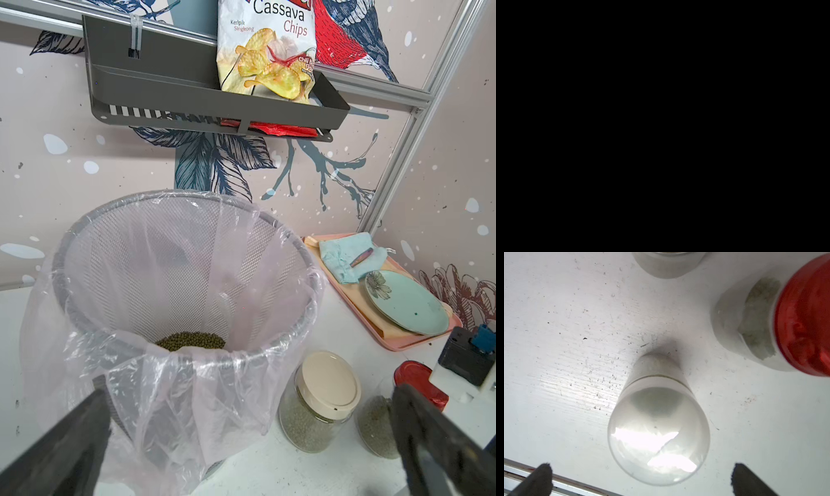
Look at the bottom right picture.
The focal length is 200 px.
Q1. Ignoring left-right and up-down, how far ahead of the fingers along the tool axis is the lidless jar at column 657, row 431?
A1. About 2.4 centimeters

